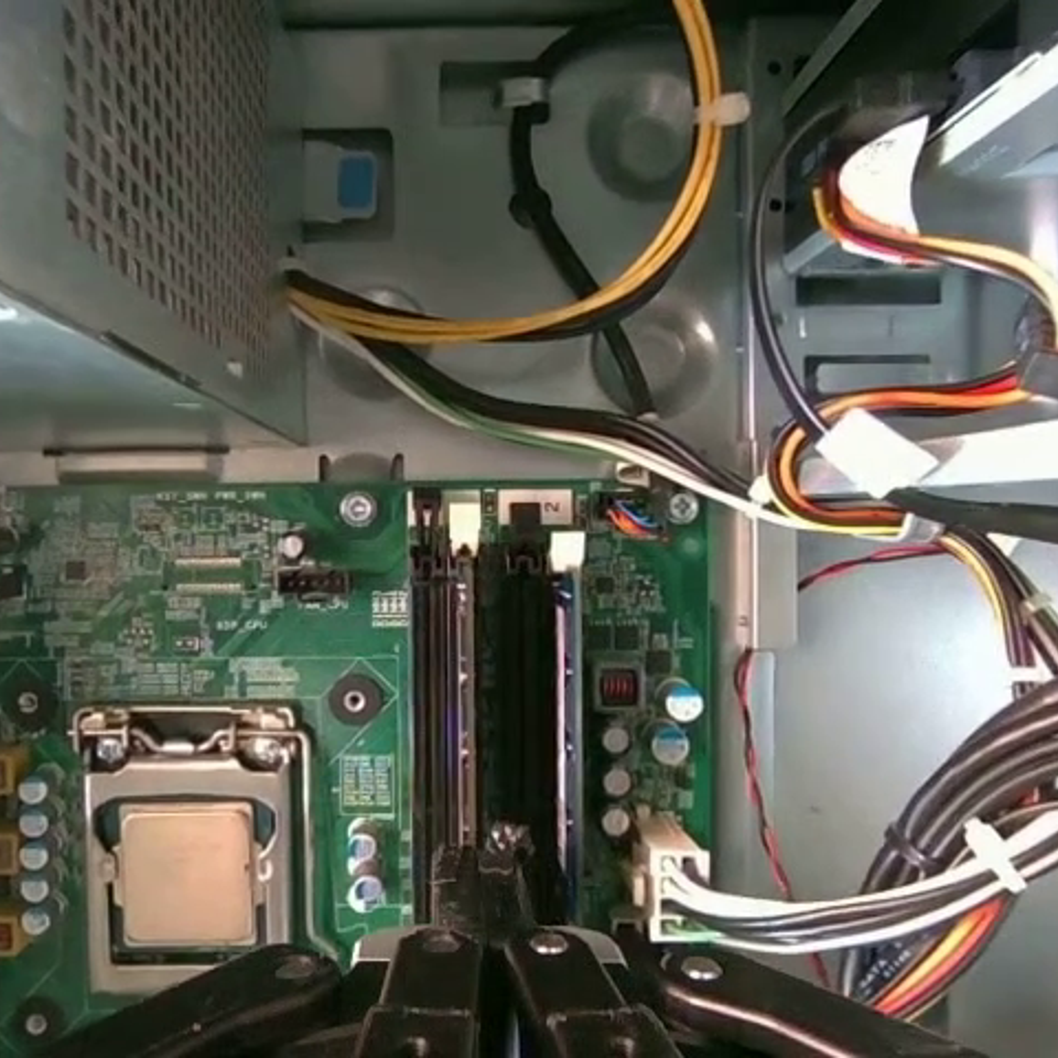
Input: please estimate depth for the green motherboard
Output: 19.8 centimetres
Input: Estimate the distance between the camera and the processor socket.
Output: 19.4 centimetres
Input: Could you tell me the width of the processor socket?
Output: 3.1 centimetres
